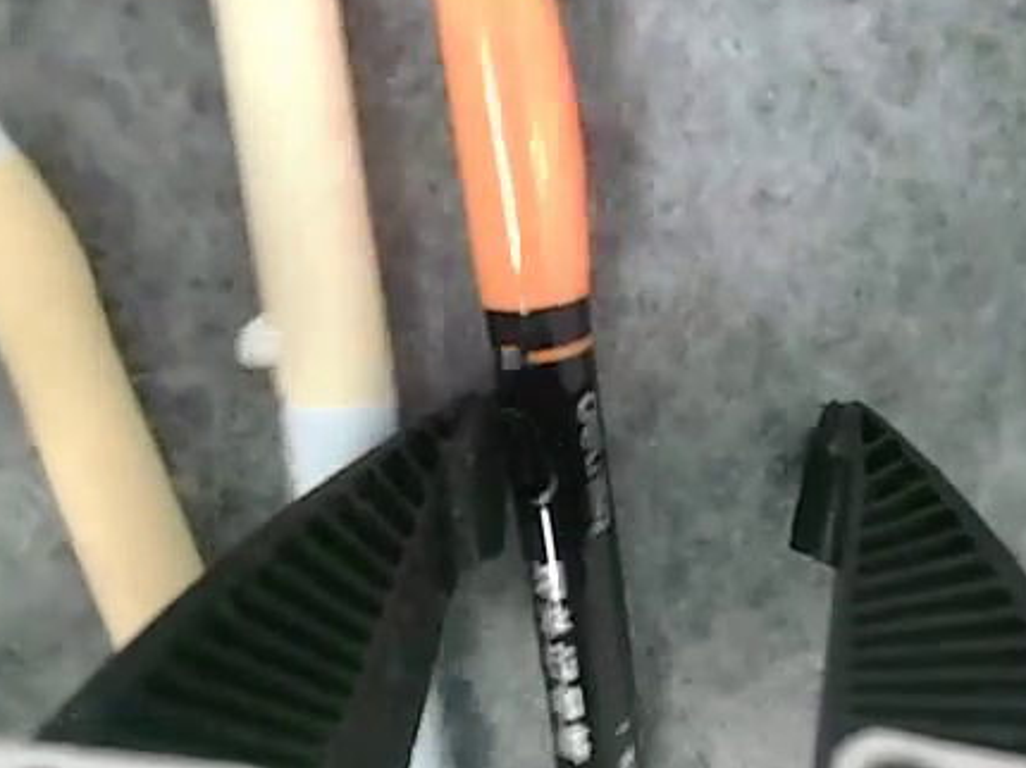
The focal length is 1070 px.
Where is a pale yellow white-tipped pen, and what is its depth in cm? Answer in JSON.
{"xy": [36, 330], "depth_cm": 11.2}
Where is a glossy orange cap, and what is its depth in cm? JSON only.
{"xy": [514, 160], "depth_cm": 10.8}
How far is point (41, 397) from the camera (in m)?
0.114
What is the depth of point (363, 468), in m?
0.105
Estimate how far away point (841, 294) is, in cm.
12.6
